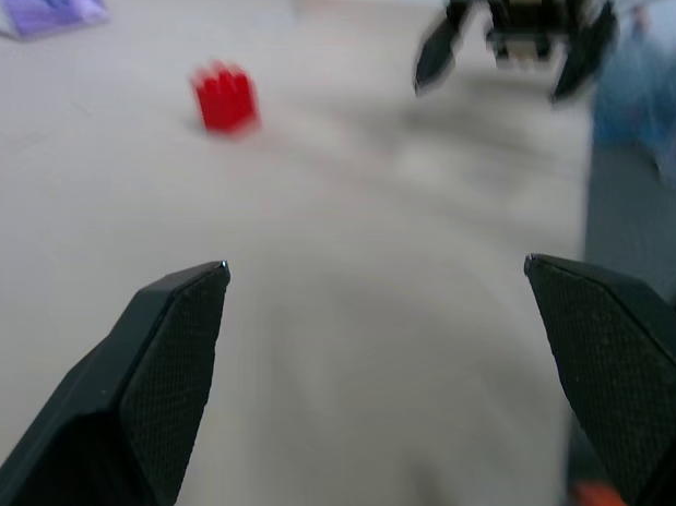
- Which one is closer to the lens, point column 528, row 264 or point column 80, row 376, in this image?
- point column 80, row 376
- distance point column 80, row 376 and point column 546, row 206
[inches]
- 9.8 inches
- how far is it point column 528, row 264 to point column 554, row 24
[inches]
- 9.8 inches
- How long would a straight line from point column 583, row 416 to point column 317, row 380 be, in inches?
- 3.9 inches
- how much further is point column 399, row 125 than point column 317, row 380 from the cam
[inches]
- 6.3 inches
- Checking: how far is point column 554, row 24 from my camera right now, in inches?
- 10.7 inches
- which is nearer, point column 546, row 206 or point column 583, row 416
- point column 583, row 416
